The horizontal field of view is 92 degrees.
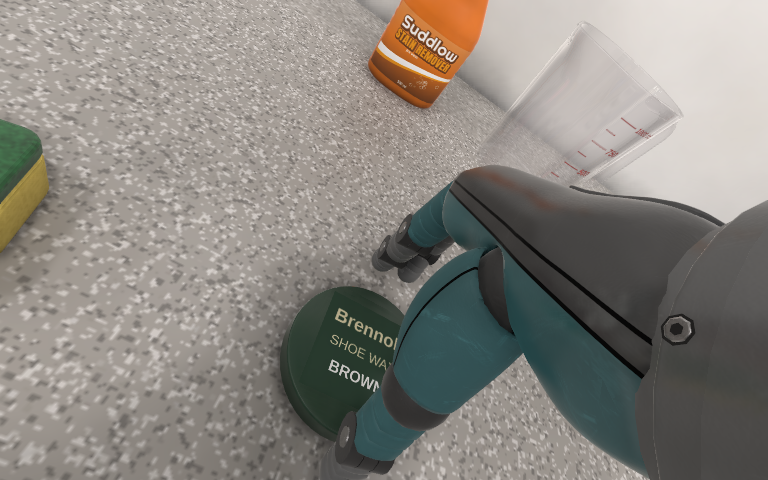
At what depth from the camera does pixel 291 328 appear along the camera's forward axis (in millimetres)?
178

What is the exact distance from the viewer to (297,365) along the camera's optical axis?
0.17 metres

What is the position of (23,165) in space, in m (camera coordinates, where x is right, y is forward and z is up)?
(-0.135, 0.139, 0.028)

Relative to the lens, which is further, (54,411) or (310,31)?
(310,31)

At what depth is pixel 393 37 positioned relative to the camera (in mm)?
353

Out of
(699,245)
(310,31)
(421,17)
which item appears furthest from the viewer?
(310,31)

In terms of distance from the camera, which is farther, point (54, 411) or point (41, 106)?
point (41, 106)

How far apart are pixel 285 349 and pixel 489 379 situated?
10.9cm

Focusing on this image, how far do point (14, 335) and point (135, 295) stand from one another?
39 millimetres

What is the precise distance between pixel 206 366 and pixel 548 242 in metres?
0.15

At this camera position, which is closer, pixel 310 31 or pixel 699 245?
pixel 699 245

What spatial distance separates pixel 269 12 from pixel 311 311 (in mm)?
307

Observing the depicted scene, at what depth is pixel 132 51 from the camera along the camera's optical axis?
23.8cm

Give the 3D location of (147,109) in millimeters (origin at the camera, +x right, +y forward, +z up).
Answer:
(-139, 219, 77)

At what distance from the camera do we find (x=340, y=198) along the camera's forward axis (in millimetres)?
261

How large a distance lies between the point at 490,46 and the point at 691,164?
13.09 inches

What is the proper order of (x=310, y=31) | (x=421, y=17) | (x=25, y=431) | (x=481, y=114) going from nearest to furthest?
(x=25, y=431)
(x=421, y=17)
(x=310, y=31)
(x=481, y=114)

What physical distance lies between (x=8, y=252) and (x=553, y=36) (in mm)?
537

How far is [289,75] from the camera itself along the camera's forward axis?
0.31 m

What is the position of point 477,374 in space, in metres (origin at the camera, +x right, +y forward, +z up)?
(0.023, 0.092, -0.033)

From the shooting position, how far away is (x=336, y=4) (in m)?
0.44

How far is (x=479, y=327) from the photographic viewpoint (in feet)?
0.28

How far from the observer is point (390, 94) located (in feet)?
1.26
